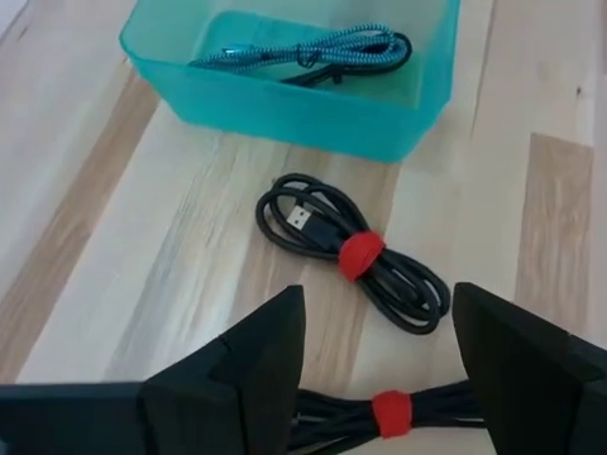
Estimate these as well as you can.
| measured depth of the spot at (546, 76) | 302 mm. |
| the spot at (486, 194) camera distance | 266 mm. |
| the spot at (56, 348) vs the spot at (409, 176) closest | The spot at (56, 348). |
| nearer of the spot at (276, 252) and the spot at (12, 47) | The spot at (276, 252). |
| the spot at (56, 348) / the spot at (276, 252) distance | 131 mm. |
